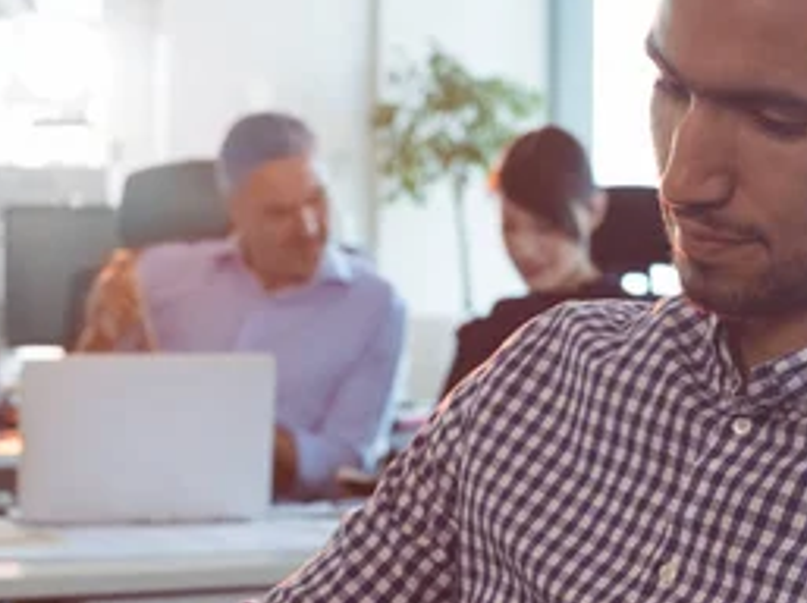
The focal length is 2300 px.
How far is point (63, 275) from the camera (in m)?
5.906
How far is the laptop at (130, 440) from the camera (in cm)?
319.1
